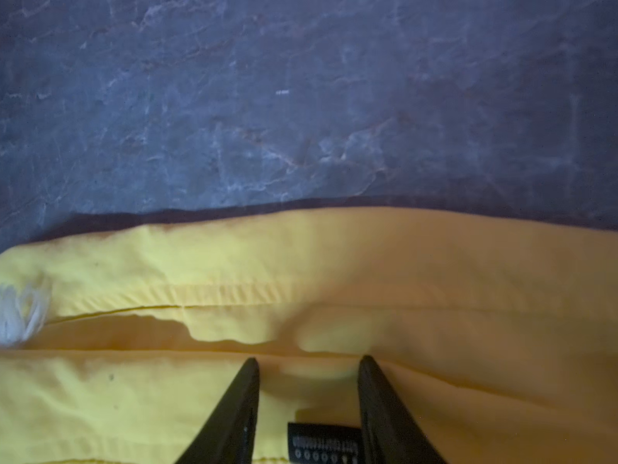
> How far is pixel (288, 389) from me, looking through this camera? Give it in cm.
10 cm.
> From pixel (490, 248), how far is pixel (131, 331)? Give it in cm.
15 cm.
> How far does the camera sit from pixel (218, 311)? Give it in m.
0.11 m.
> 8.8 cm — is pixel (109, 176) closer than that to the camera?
Nope.
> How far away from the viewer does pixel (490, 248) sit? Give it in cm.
9 cm.
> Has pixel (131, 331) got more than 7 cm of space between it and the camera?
Yep.
